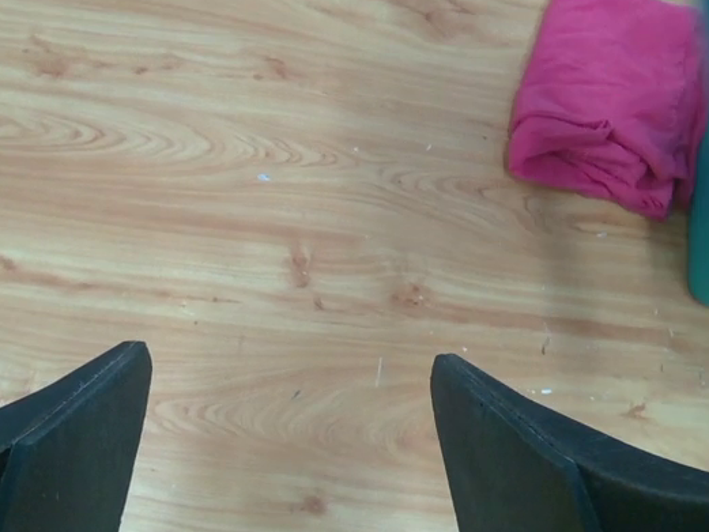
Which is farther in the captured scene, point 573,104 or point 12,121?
point 573,104

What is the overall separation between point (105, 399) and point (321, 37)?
1.548 feet

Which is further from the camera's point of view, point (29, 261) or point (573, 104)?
point (573, 104)

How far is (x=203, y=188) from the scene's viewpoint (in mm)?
447

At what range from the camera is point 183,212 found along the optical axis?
436 millimetres

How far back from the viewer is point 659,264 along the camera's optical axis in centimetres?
52.9

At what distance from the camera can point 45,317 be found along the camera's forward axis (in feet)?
1.26

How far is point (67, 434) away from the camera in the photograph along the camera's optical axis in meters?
0.09

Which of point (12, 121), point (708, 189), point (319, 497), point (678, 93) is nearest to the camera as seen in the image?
point (319, 497)

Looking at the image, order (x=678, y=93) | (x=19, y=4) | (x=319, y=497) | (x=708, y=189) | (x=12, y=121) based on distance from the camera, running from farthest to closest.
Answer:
(x=678, y=93)
(x=708, y=189)
(x=19, y=4)
(x=12, y=121)
(x=319, y=497)

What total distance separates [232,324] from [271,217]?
9.1 cm

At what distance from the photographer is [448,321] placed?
1.510 ft

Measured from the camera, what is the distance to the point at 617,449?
9.0 cm

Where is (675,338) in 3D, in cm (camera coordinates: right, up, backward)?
(26.1, -6.0, -50.7)

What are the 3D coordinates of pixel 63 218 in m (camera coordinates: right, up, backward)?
(-0.214, 0.035, -0.411)

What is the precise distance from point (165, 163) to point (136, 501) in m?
0.25

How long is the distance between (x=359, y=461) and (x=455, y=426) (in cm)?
29.6

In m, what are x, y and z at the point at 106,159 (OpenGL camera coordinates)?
(-0.190, 0.081, -0.434)

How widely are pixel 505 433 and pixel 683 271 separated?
1.650 ft

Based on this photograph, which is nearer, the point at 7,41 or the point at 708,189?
the point at 7,41

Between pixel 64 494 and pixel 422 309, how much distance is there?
0.38 metres

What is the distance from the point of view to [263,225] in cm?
44.9

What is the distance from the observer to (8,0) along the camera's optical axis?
460 mm
